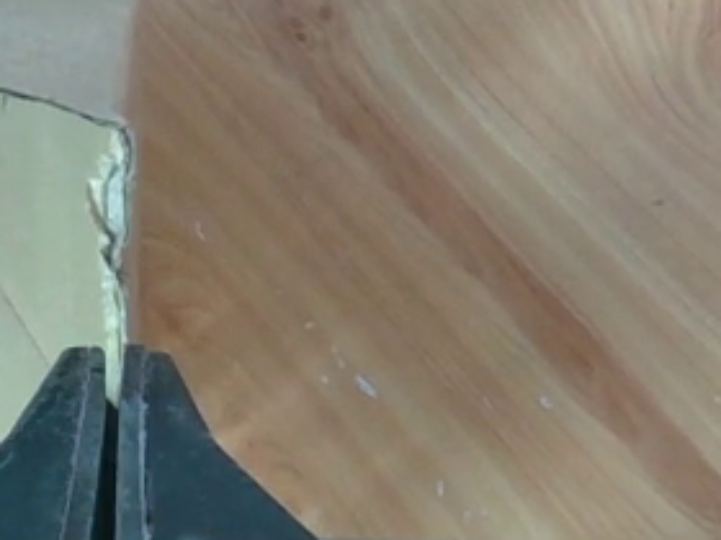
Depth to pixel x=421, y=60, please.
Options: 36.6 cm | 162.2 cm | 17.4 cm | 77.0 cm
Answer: 36.6 cm
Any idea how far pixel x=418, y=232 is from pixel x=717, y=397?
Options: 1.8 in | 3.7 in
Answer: 3.7 in
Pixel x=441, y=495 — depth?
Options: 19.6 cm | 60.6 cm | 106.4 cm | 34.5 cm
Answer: 34.5 cm
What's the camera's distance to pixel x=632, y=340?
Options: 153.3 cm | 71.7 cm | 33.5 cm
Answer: 33.5 cm
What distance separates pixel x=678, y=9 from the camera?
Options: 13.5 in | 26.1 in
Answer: 13.5 in
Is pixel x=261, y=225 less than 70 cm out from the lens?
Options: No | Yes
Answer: Yes
